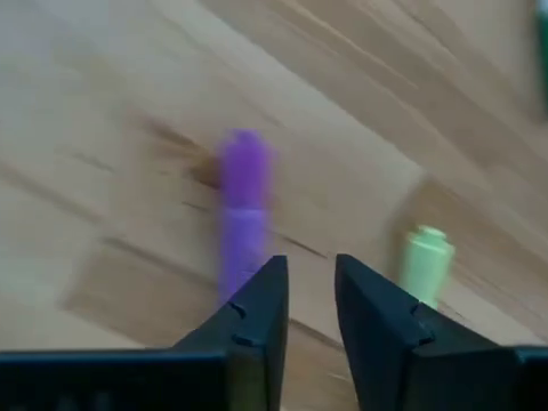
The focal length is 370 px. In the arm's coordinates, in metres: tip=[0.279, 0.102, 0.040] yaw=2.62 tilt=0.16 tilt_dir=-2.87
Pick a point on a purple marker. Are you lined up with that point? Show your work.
Purple marker: pixel (242, 211)
Spot straight below the gripper: (290, 219)
Gap right in the image: about -0.021 m
Gap up in the image: about 0.008 m
Image right, in the arm's axes = (cos(yaw), sin(yaw)) = (cos(2.62), sin(2.62)) = (-0.867, 0.498)
Image up, in the arm's axes = (-sin(yaw), cos(yaw)) = (-0.498, -0.867)
Move = gap right * image right + gap up * image up = -0.021 * (-0.867, 0.498) + 0.008 * (-0.498, -0.867) = (0.014, -0.017) m
Goal = tip + move = (0.279, 0.102) + (0.014, -0.017) = (0.293, 0.085) m
Distance to move = sqrt(0.014^2 + (-0.017)^2) = 0.022 m
Lined up (within 0.02 m)? 0.022 >= 0.02, so no
